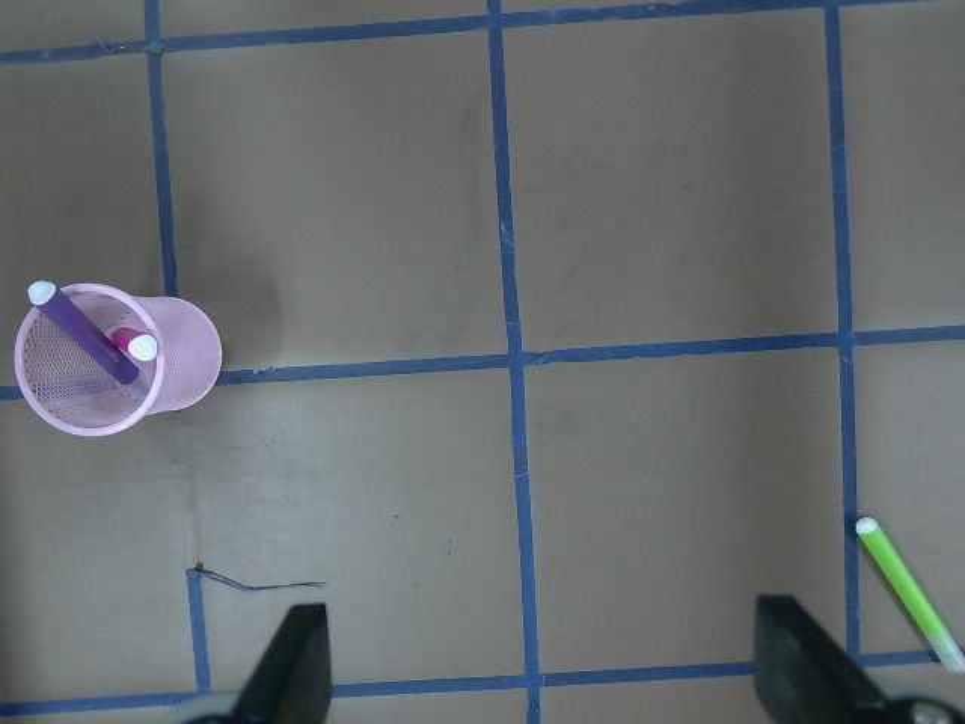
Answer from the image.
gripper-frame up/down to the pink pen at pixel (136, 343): Up: 42 millimetres.
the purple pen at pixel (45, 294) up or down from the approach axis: Up.
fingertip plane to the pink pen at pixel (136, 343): 244 millimetres.
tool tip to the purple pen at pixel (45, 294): 331 millimetres.
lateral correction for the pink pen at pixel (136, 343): Left: 211 millimetres.
